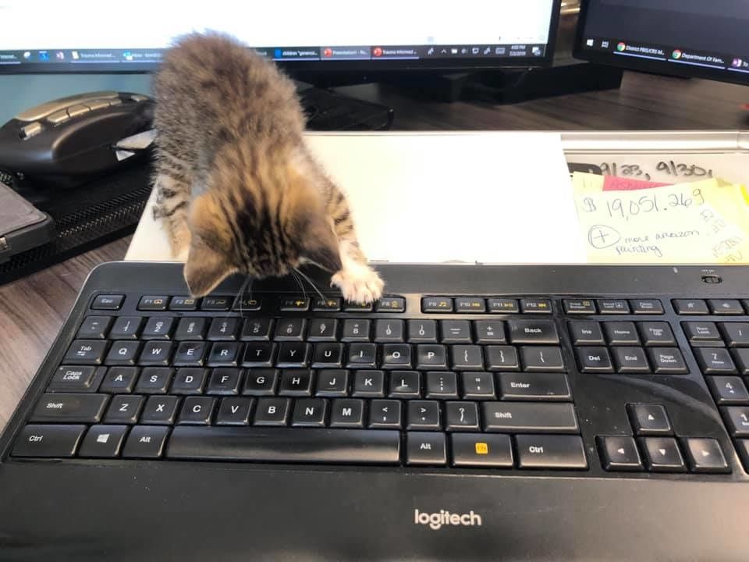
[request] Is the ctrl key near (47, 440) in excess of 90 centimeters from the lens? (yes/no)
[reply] No.
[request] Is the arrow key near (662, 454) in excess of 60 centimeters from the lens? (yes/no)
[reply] No.
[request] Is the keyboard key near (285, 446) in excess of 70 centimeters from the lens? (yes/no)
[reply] No.
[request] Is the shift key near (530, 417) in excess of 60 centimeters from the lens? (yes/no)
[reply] No.
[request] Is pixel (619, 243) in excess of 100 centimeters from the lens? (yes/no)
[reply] No.
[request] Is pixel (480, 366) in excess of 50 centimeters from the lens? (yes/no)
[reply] No.
